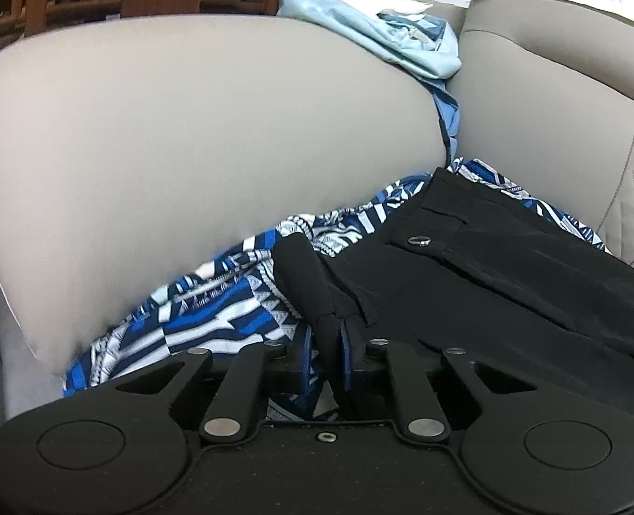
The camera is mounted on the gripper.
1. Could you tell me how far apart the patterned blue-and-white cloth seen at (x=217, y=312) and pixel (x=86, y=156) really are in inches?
4.9
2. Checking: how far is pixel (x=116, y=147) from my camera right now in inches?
7.0
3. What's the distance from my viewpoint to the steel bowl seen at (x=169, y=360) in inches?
not in view
